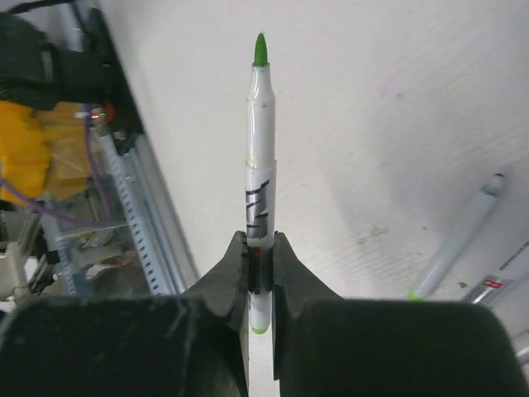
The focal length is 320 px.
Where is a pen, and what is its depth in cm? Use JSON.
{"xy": [476, 211], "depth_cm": 16.3}
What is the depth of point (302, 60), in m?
0.223
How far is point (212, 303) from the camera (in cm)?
7.1
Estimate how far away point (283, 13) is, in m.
0.229
